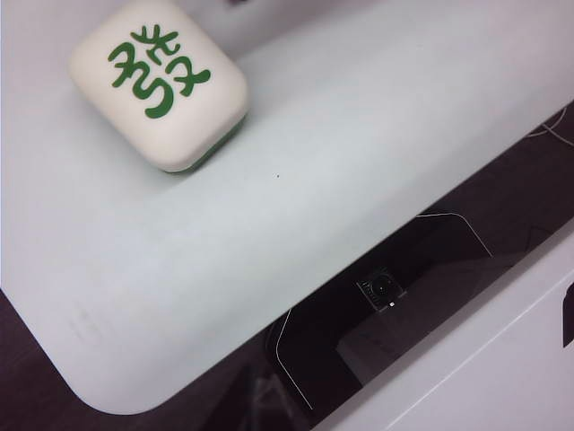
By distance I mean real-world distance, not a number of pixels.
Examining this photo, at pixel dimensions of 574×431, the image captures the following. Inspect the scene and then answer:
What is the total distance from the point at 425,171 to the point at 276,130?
12.8cm

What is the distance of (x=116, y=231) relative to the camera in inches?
11.89

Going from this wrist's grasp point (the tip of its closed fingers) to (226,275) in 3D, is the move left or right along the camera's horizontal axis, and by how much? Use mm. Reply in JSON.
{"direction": "left", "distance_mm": 43}

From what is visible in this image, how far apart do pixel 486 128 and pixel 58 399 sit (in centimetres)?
94.2

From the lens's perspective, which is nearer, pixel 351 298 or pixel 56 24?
pixel 56 24

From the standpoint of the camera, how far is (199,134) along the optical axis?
0.265 meters

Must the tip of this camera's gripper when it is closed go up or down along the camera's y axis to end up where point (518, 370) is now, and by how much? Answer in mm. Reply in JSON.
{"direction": "down", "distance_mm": 56}

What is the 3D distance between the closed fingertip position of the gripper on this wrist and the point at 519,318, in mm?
216

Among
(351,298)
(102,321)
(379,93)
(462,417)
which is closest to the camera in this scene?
(462,417)

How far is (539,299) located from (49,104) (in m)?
0.362

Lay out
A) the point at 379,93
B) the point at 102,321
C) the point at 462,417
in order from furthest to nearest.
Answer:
1. the point at 379,93
2. the point at 102,321
3. the point at 462,417

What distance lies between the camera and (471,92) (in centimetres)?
35.0

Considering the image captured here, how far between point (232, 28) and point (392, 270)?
26.64 inches

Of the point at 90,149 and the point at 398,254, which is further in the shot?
the point at 398,254

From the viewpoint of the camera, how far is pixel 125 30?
0.847ft

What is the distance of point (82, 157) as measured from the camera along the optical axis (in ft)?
0.994

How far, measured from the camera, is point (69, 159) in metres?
0.302

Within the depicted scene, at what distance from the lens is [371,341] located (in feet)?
2.316

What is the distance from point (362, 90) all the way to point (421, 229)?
0.635 metres

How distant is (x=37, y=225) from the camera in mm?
295

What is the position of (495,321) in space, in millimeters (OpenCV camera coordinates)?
(124, 64, 252)

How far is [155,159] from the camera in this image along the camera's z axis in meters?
0.263

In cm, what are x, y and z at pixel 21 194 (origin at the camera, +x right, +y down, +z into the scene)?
(-19.7, -1.6, 29.5)

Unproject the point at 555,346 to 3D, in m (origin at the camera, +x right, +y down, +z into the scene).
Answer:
(0.163, 0.081, 0.255)

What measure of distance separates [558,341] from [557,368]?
0.057 ft

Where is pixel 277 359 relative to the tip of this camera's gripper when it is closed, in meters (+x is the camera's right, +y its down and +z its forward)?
(-0.027, 0.266, 0.772)

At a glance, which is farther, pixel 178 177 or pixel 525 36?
pixel 525 36
